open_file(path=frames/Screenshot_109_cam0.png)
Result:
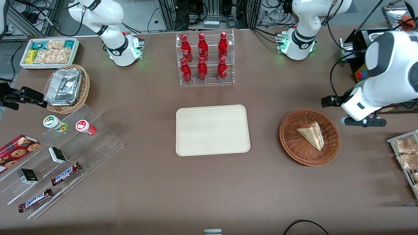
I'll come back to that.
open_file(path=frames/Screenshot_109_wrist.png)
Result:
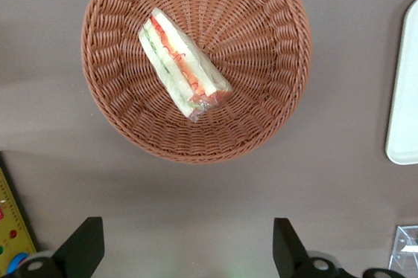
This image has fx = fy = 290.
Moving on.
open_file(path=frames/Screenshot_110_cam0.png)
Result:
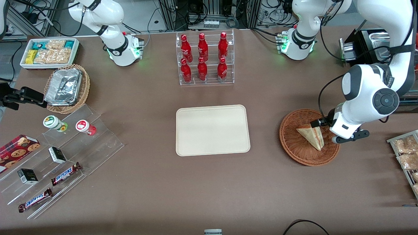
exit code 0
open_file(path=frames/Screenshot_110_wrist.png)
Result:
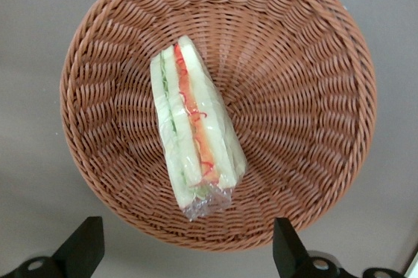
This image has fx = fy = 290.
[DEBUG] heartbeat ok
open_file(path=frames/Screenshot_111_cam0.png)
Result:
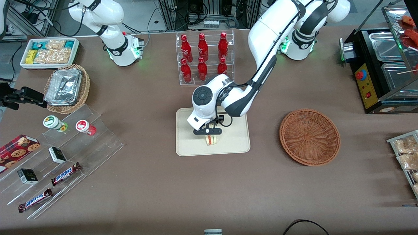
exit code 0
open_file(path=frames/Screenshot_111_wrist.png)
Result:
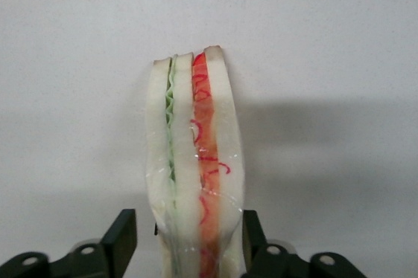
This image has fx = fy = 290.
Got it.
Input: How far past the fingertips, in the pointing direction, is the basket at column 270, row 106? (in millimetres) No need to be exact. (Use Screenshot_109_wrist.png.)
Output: Approx. 260 mm
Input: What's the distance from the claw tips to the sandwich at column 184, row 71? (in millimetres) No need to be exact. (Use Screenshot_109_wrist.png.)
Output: Approx. 197 mm
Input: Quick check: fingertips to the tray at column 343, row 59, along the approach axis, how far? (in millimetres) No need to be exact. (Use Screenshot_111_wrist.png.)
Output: Approx. 43 mm
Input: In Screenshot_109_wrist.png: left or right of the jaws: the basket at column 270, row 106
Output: Right
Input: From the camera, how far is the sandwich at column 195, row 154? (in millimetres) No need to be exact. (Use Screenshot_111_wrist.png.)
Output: Approx. 145 mm
